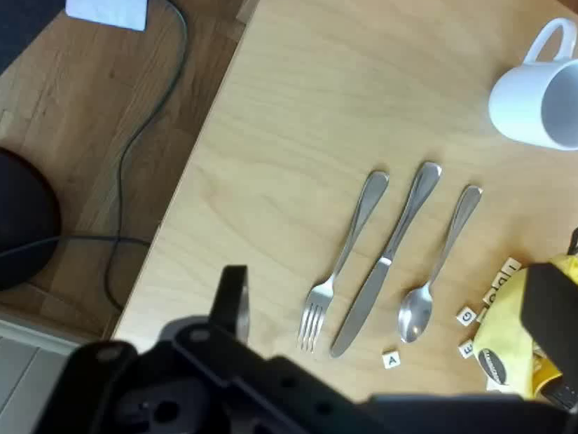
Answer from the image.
| the yellow pouch at (506, 317) observed depth | 60.2 cm |
| farther target (the white mug at (523, 109), the spoon at (415, 312)) | the spoon |
| camera-to-silver fork at (323, 292) distance | 57.3 cm |
